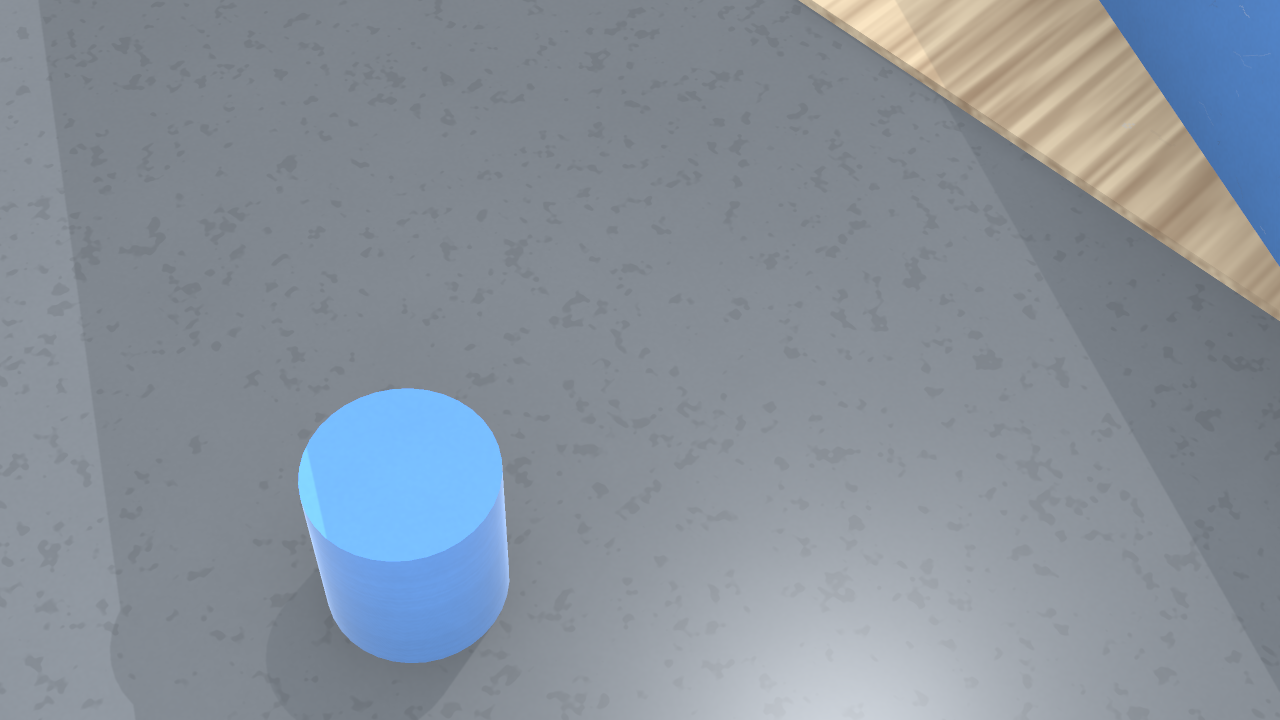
**Question:** I want to know how far the spot at (1183, 568) is from the camera.
**Answer:** 220 millimetres

**Question:** How far from the camera would you say the cylinder seen at (408, 523) is?
**Answer:** 189 millimetres

**Question:** Given the spot at (1100, 13) and the spot at (509, 485), return the one closer to the camera.
**Answer:** The spot at (509, 485)

**Question:** More than 100 millimetres between the camera and the spot at (507, 437)?
**Answer:** Yes

**Question:** How far away from the viewer does the spot at (862, 334) sit?
**Answer:** 242 millimetres

**Question:** How far is the spot at (862, 334) from the cylinder seen at (408, 523)?
**Answer:** 83 millimetres

**Question:** Estimate the distance from the camera to the spot at (821, 560).
**Answer:** 219 millimetres

